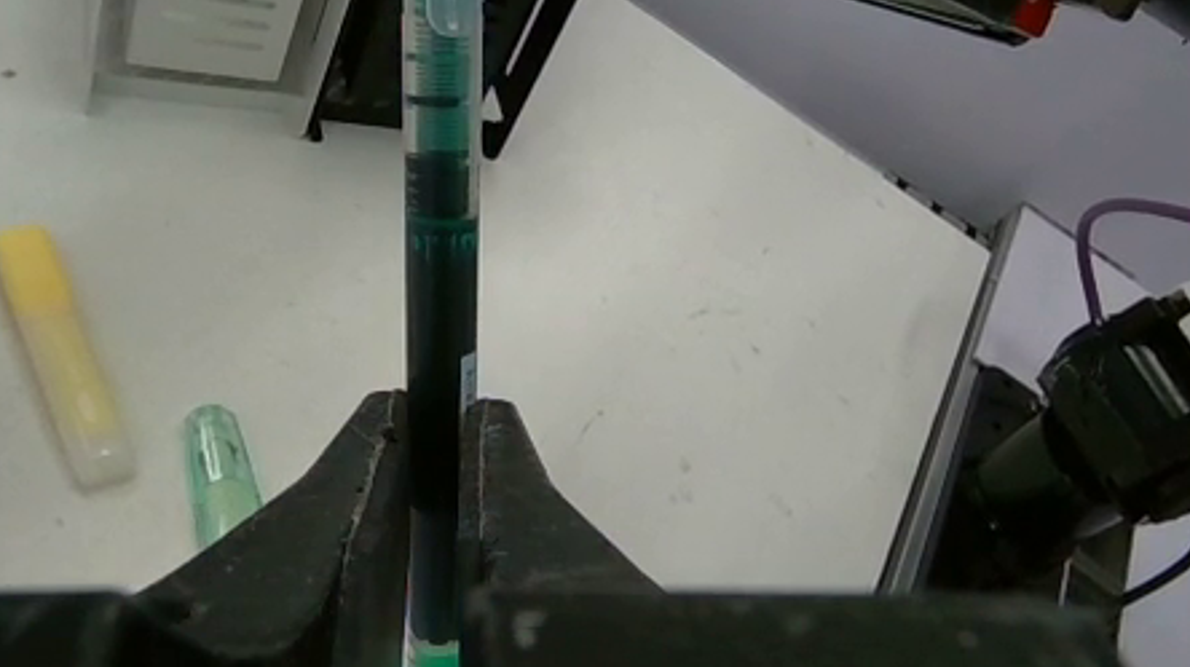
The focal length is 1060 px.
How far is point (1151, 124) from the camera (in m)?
0.687
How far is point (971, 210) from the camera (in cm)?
77.8
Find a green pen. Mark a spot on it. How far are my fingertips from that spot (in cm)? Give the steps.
Where the fingertips would meet: at (443, 423), depth ≈ 14.9 cm
Green pen: at (218, 462), depth ≈ 41.0 cm
Forward = object depth - fingertip depth = 41.0 - 14.9 = 26.1 cm
Right of the fingertips ≈ -9.7 cm
Down from the fingertips ≈ 4.5 cm
Total distance = √(forward² + right² + down²) = √(26.1² + (-9.7)² + 4.5²) = 28.2 cm
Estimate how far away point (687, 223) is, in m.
0.620
